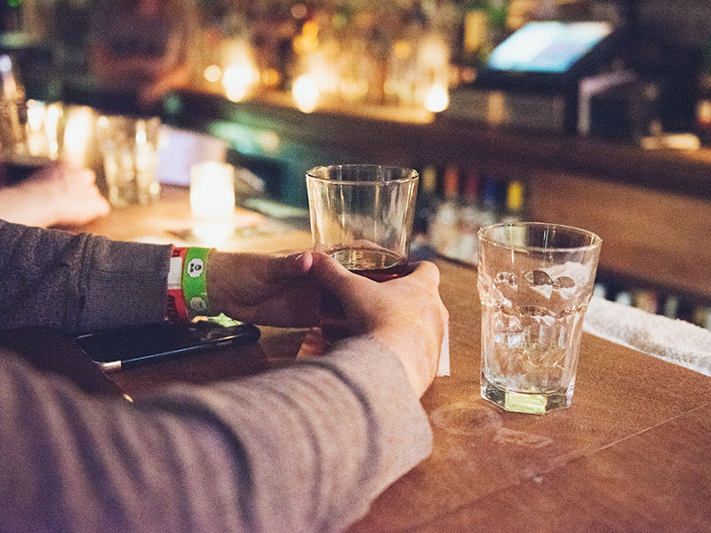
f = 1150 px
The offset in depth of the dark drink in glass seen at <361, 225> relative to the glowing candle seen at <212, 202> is -43.8 cm.
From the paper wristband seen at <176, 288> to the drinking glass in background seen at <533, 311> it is 29.6 cm.
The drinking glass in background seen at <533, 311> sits 77.0 cm from the camera.
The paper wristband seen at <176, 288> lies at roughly 90.8 cm from the camera.
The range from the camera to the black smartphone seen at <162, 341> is 85.5 cm.
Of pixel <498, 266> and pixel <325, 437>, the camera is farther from pixel <498, 266>.
